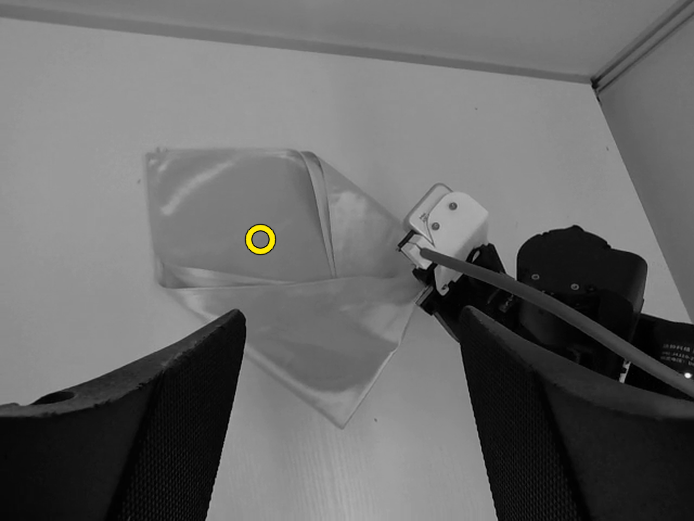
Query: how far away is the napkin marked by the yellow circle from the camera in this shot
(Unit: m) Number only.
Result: 0.471
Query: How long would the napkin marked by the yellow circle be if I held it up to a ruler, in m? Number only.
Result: 0.346
